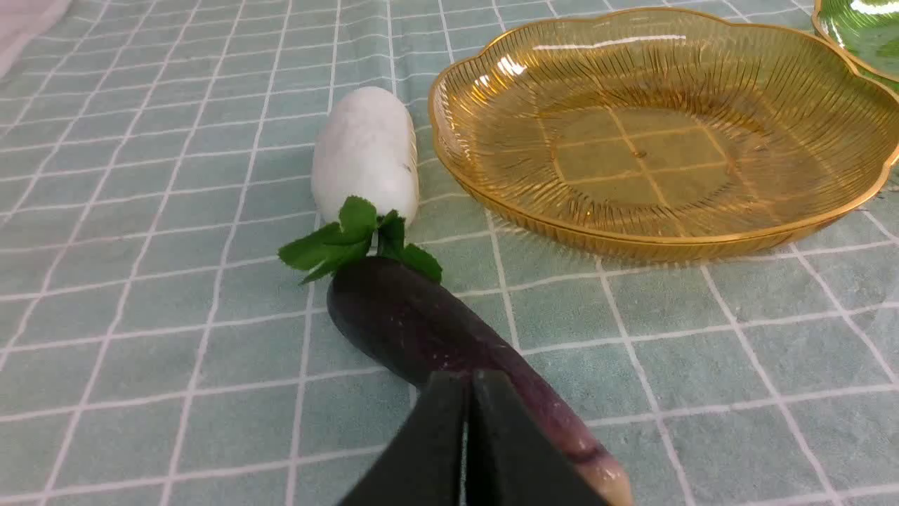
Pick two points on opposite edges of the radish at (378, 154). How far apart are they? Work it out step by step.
Physical size ≈ 5.4 cm
Opposite edges: (314, 153), (416, 156)
Size in pixels = √((416 − 314)² + (156 − 153)²) = 102 px
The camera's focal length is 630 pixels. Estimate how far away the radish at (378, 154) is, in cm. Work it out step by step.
Distance = focal length × physical size ÷ size in pixels = 630 × 5.4 ÷ 102 = 33.4 cm
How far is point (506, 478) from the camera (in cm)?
7.9
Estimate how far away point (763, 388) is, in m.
0.254
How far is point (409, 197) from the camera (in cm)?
31.1
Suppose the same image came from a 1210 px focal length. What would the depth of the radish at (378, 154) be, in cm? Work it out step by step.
Distance = focal length × physical size ÷ size in pixels = 1210 × 5.4 ÷ 102 = 64.1 cm
